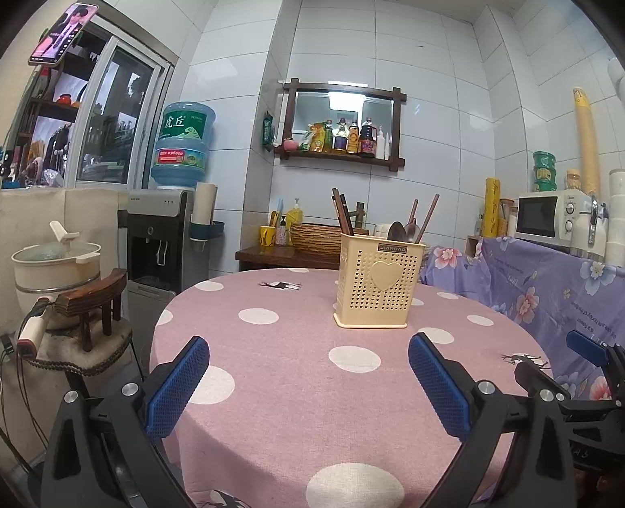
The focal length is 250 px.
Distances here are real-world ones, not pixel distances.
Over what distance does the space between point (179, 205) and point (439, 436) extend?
986 mm

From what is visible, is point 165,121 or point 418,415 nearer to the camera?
point 418,415

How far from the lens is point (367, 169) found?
4.612 ft

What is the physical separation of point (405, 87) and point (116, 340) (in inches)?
74.44

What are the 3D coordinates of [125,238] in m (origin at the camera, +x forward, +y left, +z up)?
(0.877, 0.834, 0.081)

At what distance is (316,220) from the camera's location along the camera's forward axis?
1477mm

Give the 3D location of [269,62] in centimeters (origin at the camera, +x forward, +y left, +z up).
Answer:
(104.4, 22.7, 104.8)

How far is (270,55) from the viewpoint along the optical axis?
1.017 meters

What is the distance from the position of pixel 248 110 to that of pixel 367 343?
1.148 metres

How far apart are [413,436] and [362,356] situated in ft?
0.501

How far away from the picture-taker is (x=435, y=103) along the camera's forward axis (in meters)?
1.281

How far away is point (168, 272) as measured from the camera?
0.901 metres

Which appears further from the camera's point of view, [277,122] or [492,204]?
[277,122]

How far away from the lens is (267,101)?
1142 millimetres

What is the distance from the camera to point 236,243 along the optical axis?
44.49 inches

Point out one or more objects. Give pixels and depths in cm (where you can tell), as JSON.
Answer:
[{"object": "cream perforated utensil holder", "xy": [378, 280], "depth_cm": 39.6}, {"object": "round pink polka-dot table", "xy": [292, 383], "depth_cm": 24.5}, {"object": "small wooden stool", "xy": [91, 306]}, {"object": "water dispenser", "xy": [158, 237]}, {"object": "basket", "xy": [312, 237], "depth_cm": 107.3}, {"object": "pot", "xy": [55, 260]}]

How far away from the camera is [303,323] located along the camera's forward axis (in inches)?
16.15

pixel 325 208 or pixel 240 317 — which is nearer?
pixel 240 317
